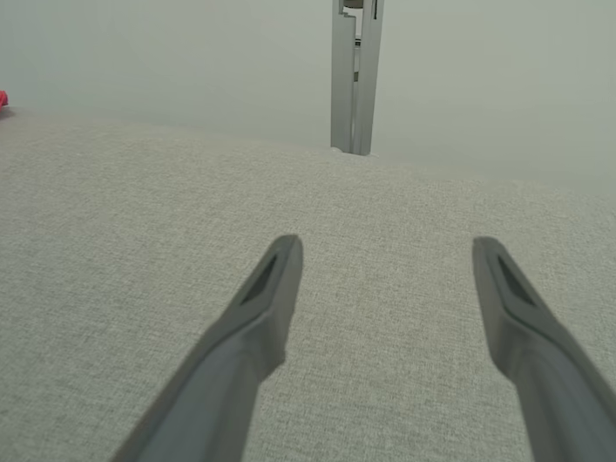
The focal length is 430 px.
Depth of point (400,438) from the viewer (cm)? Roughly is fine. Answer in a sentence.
From where the picture was taken, point (400,438) is about 20 centimeters away.
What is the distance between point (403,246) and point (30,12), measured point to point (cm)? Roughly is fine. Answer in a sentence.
As the crow flies, point (403,246) to point (30,12) is 86 centimeters.
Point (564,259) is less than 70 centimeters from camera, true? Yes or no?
Yes
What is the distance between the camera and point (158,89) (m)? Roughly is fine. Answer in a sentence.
Point (158,89) lies at roughly 0.83 meters from the camera.
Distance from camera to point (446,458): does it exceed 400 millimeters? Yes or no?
No
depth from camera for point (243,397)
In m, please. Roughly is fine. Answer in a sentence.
Looking through the camera, point (243,397) is about 0.08 meters away.
